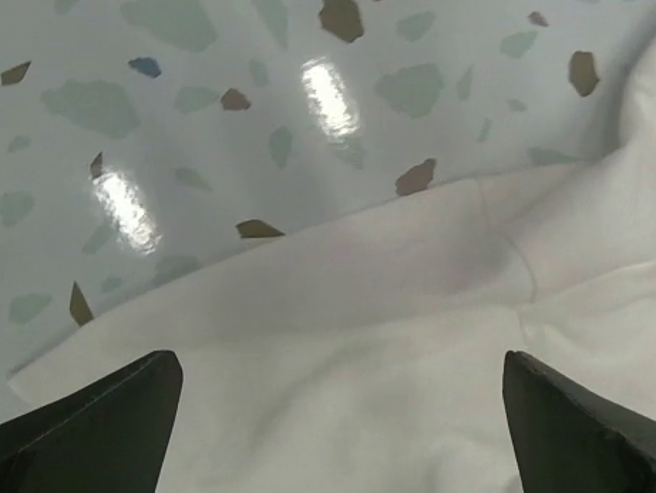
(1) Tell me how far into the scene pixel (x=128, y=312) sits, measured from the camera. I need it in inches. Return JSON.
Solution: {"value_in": 8.9}
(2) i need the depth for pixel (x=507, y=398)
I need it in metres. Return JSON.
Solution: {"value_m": 0.139}
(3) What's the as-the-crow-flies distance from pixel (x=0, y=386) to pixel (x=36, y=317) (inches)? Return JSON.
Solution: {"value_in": 1.2}
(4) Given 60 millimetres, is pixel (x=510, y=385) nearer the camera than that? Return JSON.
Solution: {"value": false}
